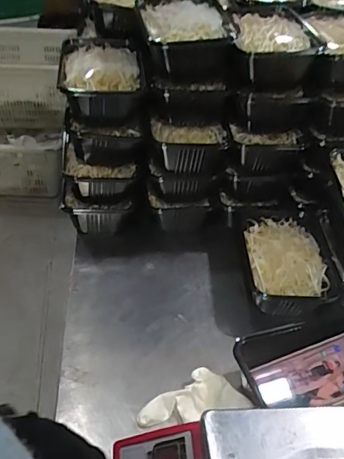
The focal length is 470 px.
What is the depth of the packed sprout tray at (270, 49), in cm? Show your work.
Edges: (232, 49), (319, 49)
True span ≈ 12.3 cm
Apparent span = 319 - 232 = 87 px
Distance from the camera = focal length × true span / apparent span = 470 × 12.3 / 87 = 66.4 cm
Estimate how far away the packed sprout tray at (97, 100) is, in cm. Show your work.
Edges: (56, 87), (148, 87)
True span ≈ 13.8 cm
Apparent span = 148 - 56 = 92 px
Distance from the camera = focal length × true span / apparent span = 470 × 13.8 / 92 = 70.5 cm
